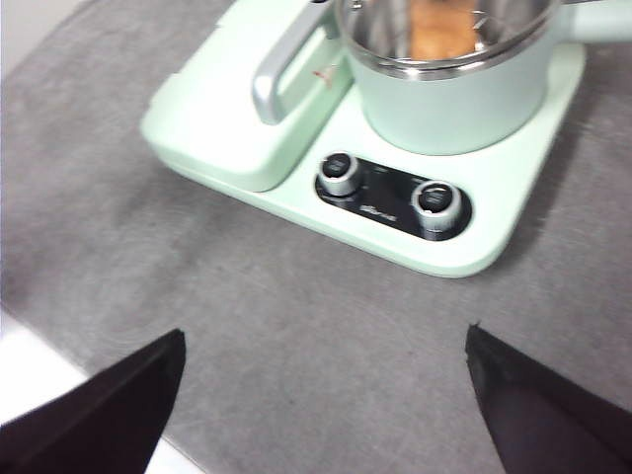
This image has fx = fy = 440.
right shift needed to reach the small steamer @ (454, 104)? Yes
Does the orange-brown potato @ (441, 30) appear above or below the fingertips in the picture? In the picture, the orange-brown potato @ (441, 30) is above the fingertips.
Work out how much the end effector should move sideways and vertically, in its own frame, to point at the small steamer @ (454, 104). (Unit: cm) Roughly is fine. To line the gripper up with the small steamer @ (454, 104) in its own frame, it should move 9 cm to the right and 4 cm up.
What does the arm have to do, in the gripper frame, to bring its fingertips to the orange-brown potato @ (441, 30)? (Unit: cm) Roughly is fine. The gripper should go 8 cm to the right, 9 cm up and 25 cm forward.
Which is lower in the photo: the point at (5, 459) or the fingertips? In the photo, the point at (5, 459) appears lower than the fingertips.
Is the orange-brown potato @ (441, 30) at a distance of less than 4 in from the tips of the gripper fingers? No
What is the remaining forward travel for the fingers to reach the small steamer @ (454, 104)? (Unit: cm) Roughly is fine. Close to 22 cm.
